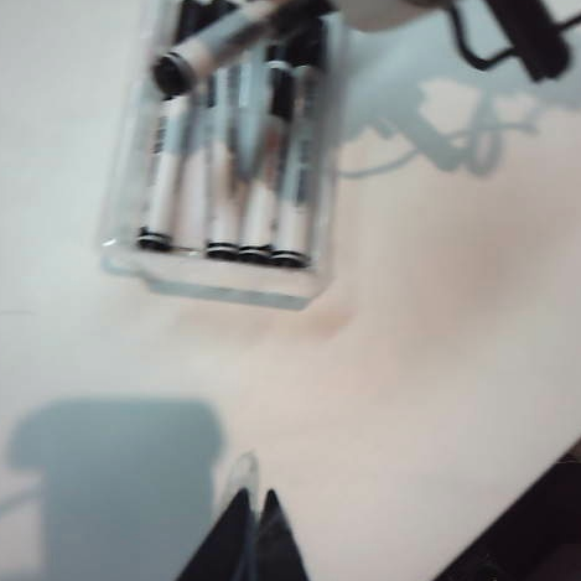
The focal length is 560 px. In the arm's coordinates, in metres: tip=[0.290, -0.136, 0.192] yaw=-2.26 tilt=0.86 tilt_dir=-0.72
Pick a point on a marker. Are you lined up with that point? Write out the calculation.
Marker: at (307, 47)
Where the gripper would land, going straight down: (271, 502)
Error right in the picture ≈ 0.010 m
Error up in the picture ≈ 0.222 m
Picture right, in the arm's axes = (cos(yaw), sin(yaw)) = (cos(-2.26), sin(-2.26)) = (-0.636, -0.772)
Picture up, in the arm's axes = (-sin(yaw), cos(yaw)) = (0.772, -0.636)
Move = error right * picture right + error up * picture up = 0.010 * (-0.636, -0.772) + 0.222 * (0.772, -0.636) = (0.165, -0.149) m
New position = tip + move = (0.290, -0.136) + (0.165, -0.149) = (0.455, -0.285) m
Length of the move = sqrt(0.165^2 + (-0.149)^2) = 0.222 m
Lined up (within 0.02 m)? 0.222 >= 0.02, so no
